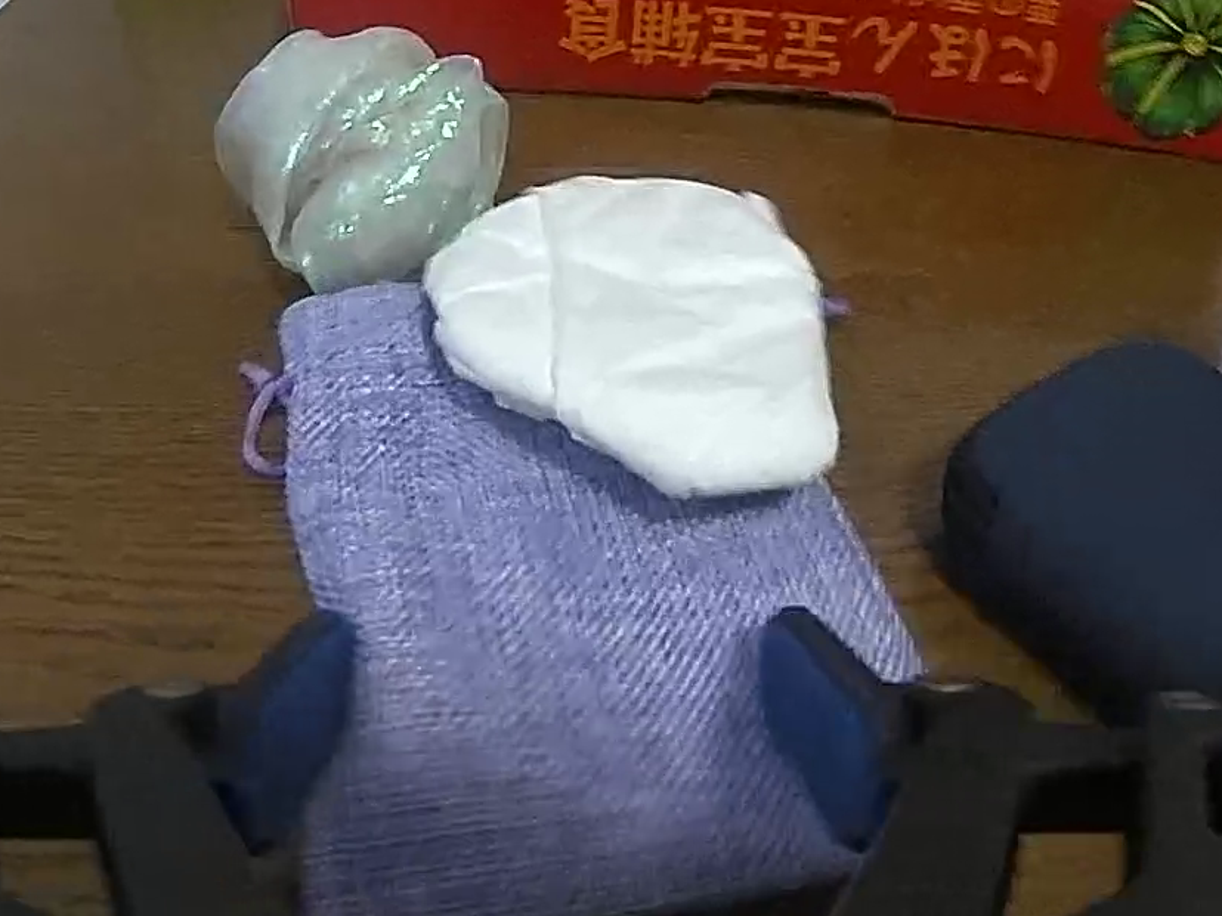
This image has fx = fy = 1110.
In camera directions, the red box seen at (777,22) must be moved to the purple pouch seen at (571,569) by 2.5 inches left, 5.3 inches down and 5.5 inches back.
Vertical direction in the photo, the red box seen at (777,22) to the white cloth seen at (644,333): down.
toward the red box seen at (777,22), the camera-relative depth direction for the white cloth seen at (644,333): farther
